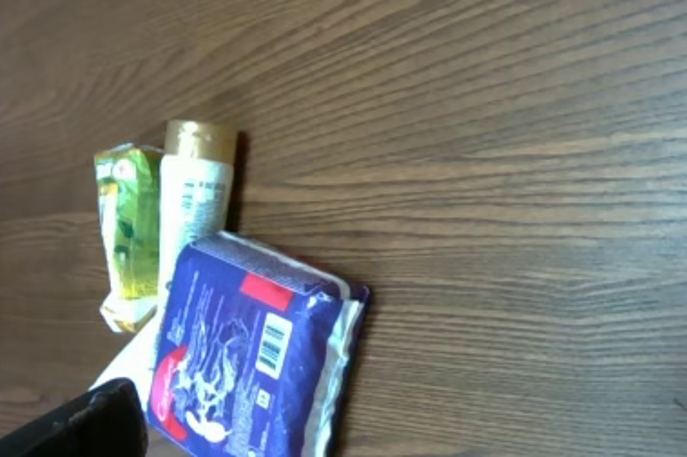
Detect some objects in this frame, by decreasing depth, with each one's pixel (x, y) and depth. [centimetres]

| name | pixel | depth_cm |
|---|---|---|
| green yellow packet | [127, 176] | 42.3 |
| white tube | [196, 180] | 39.2 |

